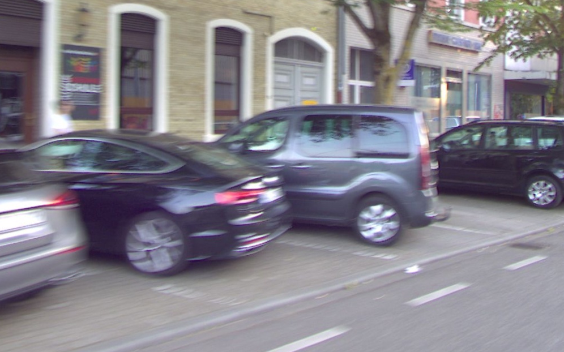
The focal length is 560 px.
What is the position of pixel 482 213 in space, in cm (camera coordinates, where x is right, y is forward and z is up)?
(340, 1009, -59)

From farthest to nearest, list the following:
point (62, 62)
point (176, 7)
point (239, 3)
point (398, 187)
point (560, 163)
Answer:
point (239, 3)
point (176, 7)
point (560, 163)
point (62, 62)
point (398, 187)

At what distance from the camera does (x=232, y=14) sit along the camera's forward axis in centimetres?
1310

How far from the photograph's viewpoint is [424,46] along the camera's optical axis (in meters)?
19.1

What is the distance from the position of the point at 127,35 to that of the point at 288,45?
4.88 meters

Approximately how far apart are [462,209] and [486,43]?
45.3ft

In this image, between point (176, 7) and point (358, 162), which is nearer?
point (358, 162)

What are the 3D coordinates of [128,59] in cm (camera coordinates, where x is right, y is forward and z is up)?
(-474, 1677, 345)

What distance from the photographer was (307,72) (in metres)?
15.4

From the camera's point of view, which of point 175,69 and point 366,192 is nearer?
point 366,192

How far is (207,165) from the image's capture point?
5.61 metres

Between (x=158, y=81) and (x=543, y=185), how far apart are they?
26.1 ft

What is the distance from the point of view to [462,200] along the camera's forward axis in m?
11.5

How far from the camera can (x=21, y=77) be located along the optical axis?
10491 millimetres

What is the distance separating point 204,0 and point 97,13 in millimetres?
2754

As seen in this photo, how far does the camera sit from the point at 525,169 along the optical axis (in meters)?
11.5

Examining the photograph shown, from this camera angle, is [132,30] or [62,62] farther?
[132,30]

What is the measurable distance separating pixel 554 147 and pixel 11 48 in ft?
34.4

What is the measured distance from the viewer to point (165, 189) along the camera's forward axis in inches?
218

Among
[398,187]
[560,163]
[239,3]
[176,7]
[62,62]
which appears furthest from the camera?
[239,3]

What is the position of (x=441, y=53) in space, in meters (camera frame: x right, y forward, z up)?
(5.55, 19.89, 4.13)

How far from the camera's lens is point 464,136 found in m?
13.9

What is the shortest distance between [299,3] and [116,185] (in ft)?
33.7
